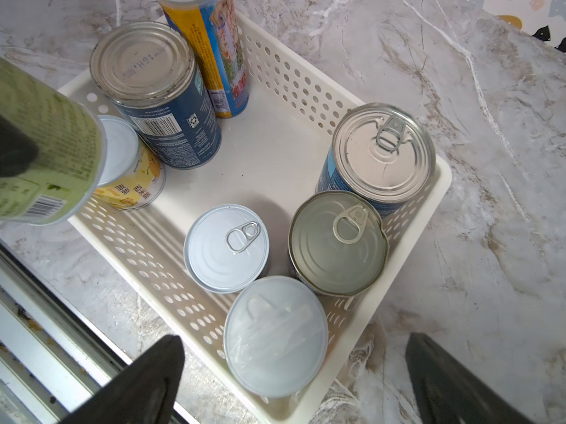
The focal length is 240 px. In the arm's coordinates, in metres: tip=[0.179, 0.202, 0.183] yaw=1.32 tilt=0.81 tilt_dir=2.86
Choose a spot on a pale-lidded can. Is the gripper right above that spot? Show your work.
Pale-lidded can: pixel (275, 335)
Where the gripper would land: (294, 327)
Offset right in the picture: about -0.013 m
Offset up in the picture: about -0.005 m
Picture right, in the arm's axes = (cos(yaw), sin(yaw)) = (cos(1.32), sin(1.32)) = (0.248, 0.969)
Picture up, in the arm's axes = (-sin(yaw), cos(yaw)) = (-0.969, 0.248)
Move = offset right * picture right + offset up * picture up = -0.013 * (0.248, 0.969) + (-0.005) * (-0.969, 0.248) = (0.002, -0.014) m
Target = tip + move = (0.179, 0.202) + (0.002, -0.014) = (0.181, 0.188) m
Length of the move = sqrt(0.002^2 + (-0.014)^2) = 0.014 m
Lined up (within 0.02 m)? 0.014 < 0.02, so yes
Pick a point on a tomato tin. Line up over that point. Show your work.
Tomato tin: pixel (338, 241)
Where the gripper would land: (294, 327)
Offset right in the picture: about 0.031 m
Offset up in the picture: about 0.055 m
Picture right, in the arm's axes = (cos(yaw), sin(yaw)) = (cos(1.32), sin(1.32)) = (0.248, 0.969)
Picture up, in the arm's axes = (-sin(yaw), cos(yaw)) = (-0.969, 0.248)
Move = offset right * picture right + offset up * picture up = 0.031 * (0.248, 0.969) + 0.055 * (-0.969, 0.248) = (-0.046, 0.044) m
Target = tip + move = (0.179, 0.202) + (-0.046, 0.044) = (0.133, 0.246) m
Length of the move = sqrt((-0.046)^2 + 0.044^2) = 0.064 m
Lined up before the move (within 0.02 m)? 0.064 >= 0.02, so no
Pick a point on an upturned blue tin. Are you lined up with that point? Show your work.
Upturned blue tin: pixel (141, 62)
Where the gripper would land: (294, 327)
Offset right in the picture: about -0.134 m
Offset up in the picture: about 0.196 m
Picture right, in the arm's axes = (cos(yaw), sin(yaw)) = (cos(1.32), sin(1.32)) = (0.248, 0.969)
Picture up, in the arm's axes = (-sin(yaw), cos(yaw)) = (-0.969, 0.248)
Move = offset right * picture right + offset up * picture up = -0.134 * (0.248, 0.969) + 0.196 * (-0.969, 0.248) = (-0.223, -0.081) m
Target = tip + move = (0.179, 0.202) + (-0.223, -0.081) = (-0.044, 0.121) m
Length of the move = sqrt((-0.223)^2 + (-0.081)^2) = 0.237 m
Lined up (within 0.02 m)? 0.237 >= 0.02, so no
